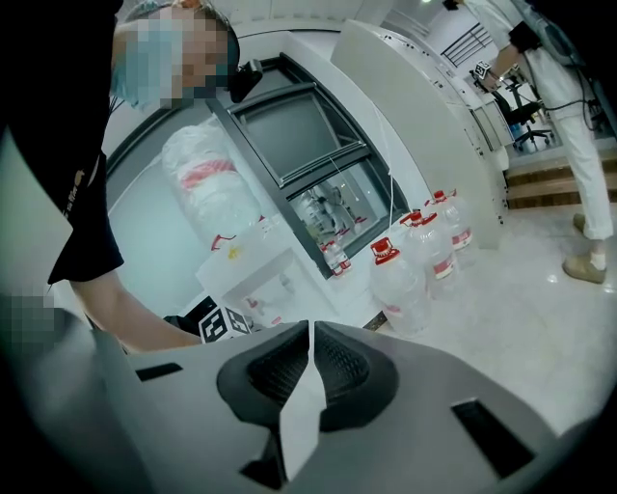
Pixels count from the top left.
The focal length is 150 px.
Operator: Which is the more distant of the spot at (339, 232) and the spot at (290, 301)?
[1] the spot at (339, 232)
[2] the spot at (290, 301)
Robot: [1]
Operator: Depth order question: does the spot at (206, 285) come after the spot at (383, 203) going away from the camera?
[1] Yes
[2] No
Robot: [2]
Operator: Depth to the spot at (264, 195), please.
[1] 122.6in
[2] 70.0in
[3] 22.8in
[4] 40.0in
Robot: [4]
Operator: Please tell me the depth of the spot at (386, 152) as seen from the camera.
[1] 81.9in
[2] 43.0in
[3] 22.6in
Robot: [2]
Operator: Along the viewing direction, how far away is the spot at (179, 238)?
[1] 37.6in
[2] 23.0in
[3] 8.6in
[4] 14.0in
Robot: [1]
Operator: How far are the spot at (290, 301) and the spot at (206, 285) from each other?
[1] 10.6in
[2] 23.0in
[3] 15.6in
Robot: [1]
